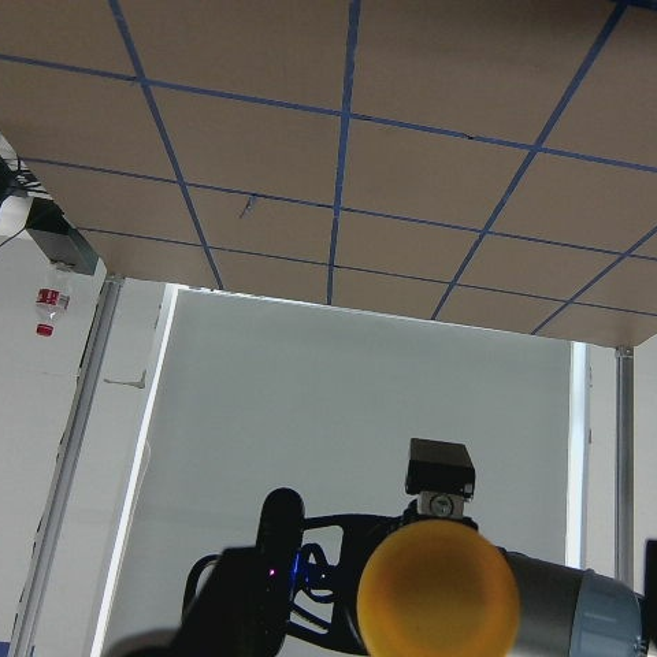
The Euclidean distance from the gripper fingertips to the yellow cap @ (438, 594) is 0.013 m.
